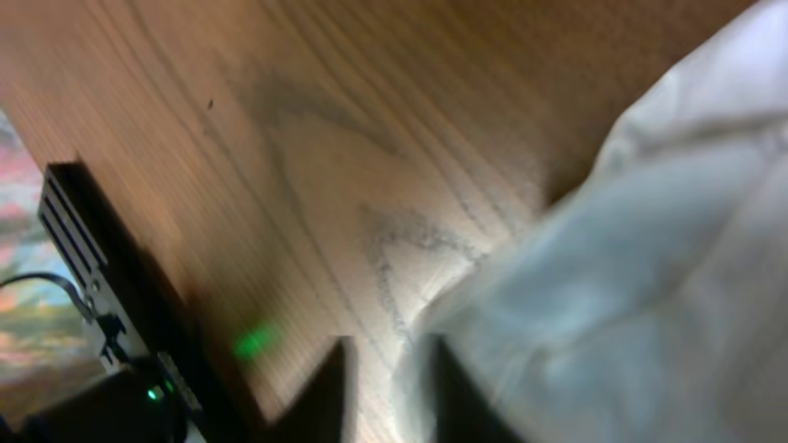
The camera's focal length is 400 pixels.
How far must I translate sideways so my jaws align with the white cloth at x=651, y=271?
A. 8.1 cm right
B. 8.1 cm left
A

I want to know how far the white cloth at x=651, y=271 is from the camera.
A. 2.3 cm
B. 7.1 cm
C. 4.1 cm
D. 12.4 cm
D

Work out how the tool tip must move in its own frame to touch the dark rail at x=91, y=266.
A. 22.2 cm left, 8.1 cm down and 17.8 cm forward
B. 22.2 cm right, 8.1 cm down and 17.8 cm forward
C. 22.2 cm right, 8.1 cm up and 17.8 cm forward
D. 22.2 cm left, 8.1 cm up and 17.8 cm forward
A

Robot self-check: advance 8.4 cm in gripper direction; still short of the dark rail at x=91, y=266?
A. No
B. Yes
B

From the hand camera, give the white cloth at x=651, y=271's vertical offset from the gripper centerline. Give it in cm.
0.5 cm up

